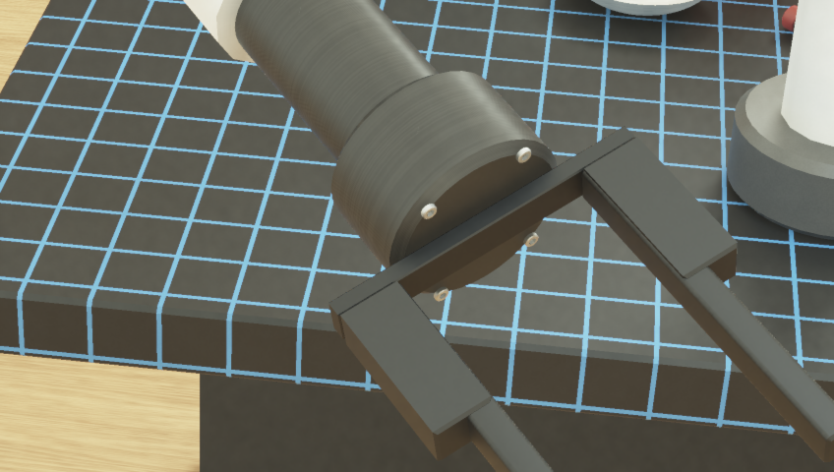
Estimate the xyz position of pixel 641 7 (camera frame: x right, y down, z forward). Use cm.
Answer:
(10.6, -10.8, 106.4)

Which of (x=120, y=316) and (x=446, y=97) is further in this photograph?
(x=120, y=316)

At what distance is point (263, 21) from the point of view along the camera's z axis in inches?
28.32

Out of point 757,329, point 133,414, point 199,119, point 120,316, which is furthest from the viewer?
point 133,414

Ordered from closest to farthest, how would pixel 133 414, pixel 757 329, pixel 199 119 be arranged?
pixel 757 329 < pixel 199 119 < pixel 133 414

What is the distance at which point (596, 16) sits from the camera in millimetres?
1084

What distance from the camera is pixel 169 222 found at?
35.82 inches

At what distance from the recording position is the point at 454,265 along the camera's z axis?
0.679 meters

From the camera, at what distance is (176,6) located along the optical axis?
1070 millimetres

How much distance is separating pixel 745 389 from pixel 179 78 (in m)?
0.310

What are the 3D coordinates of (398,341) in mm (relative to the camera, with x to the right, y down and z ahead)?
(-5, 31, 653)

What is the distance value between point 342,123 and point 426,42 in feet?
1.190

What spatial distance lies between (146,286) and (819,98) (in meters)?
0.282

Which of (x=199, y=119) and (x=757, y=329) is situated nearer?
(x=757, y=329)

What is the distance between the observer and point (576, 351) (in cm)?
85.0

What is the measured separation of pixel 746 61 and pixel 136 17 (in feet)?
0.944

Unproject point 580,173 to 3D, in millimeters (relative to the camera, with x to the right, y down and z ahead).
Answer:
(50, -19, 685)

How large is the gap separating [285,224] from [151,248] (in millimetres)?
56

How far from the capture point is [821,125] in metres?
0.917

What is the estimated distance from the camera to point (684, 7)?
107.3 cm

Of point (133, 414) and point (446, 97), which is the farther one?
point (133, 414)

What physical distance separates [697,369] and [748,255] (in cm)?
8.2

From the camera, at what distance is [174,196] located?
927 mm
